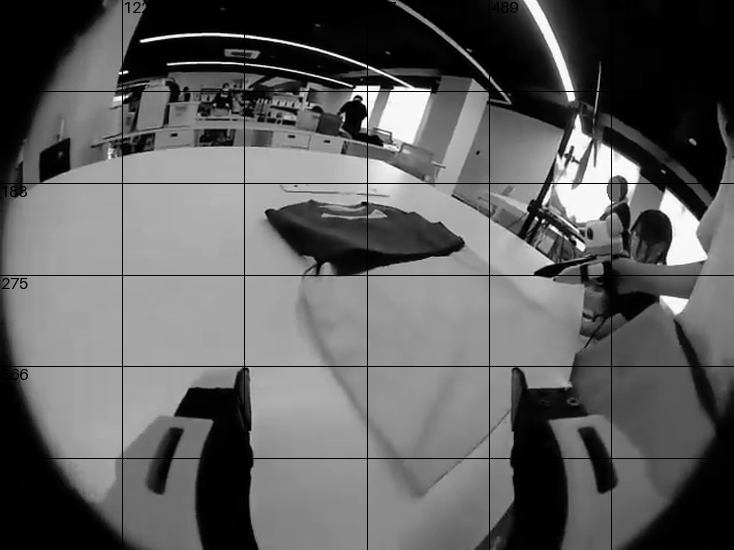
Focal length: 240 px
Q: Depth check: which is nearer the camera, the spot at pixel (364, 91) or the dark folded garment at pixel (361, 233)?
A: dark folded garment at pixel (361, 233)
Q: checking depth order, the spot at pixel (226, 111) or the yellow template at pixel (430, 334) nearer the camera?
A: yellow template at pixel (430, 334)
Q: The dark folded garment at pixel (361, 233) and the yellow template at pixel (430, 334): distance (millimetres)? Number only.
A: 190
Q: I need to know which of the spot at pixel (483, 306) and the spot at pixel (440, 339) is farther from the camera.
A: spot at pixel (483, 306)
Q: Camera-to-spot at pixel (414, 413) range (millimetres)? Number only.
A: 155
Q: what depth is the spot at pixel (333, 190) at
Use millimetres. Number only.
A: 549
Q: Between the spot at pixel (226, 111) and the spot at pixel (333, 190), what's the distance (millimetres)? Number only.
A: 5634
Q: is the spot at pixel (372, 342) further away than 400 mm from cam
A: No
